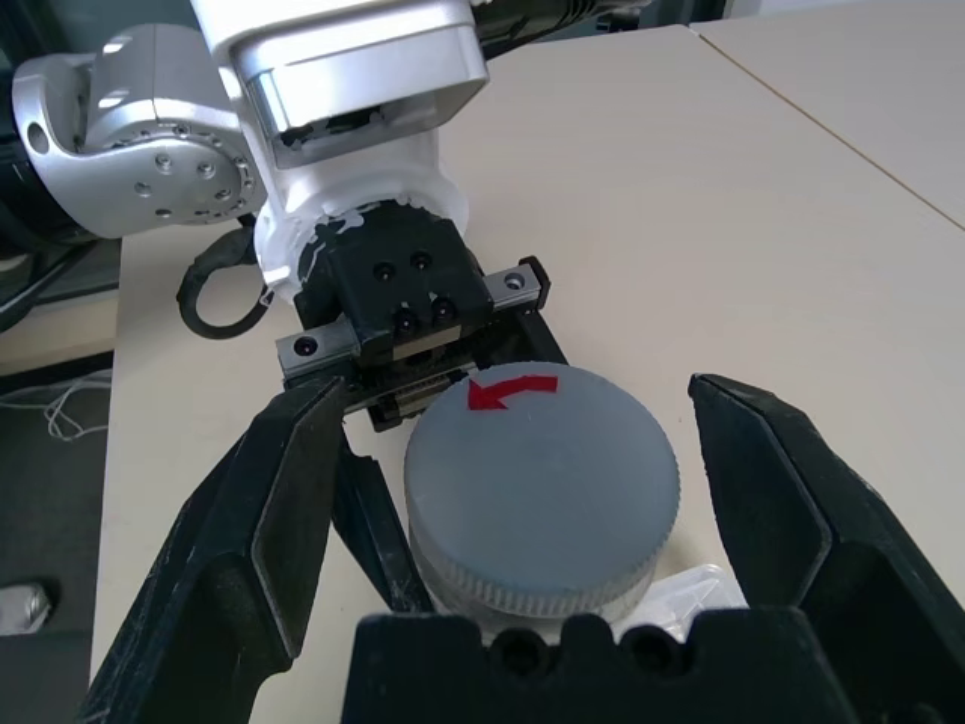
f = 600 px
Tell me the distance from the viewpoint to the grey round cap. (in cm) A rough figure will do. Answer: 11 cm
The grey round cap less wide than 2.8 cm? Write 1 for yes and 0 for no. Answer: 0
